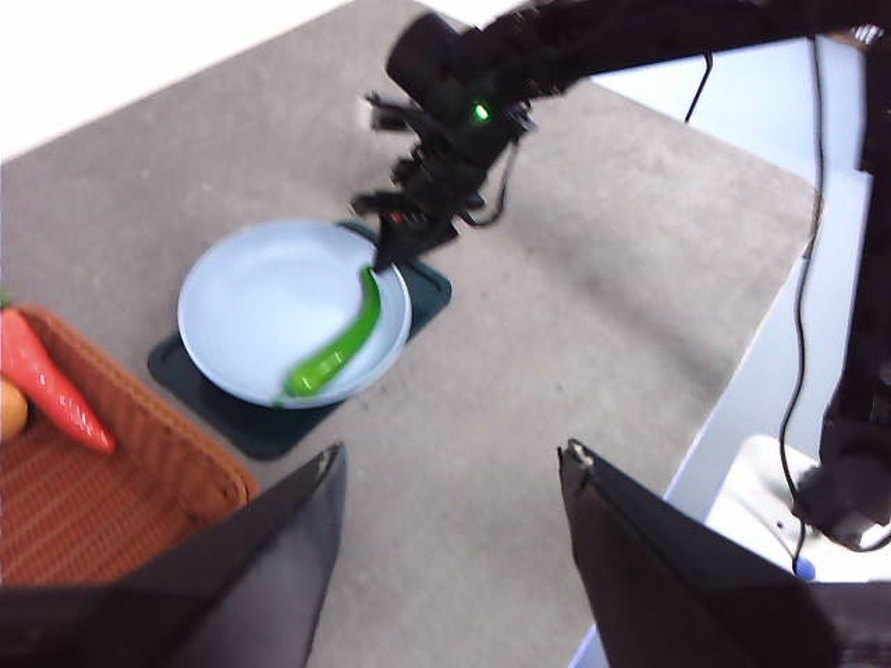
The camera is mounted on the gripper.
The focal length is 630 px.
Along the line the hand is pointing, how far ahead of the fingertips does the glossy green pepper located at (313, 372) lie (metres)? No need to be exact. Around 0.39 m forward.
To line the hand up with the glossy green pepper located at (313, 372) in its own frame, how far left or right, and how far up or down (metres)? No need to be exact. The gripper should go 0.12 m left and 0.15 m down.
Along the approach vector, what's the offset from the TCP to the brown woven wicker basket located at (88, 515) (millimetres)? 277 mm from the fingertips.
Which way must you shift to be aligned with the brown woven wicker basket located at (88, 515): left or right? Left, no doubt.
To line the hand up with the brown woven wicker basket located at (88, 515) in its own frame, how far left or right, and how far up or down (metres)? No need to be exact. Go 0.27 m left and 0.22 m down.
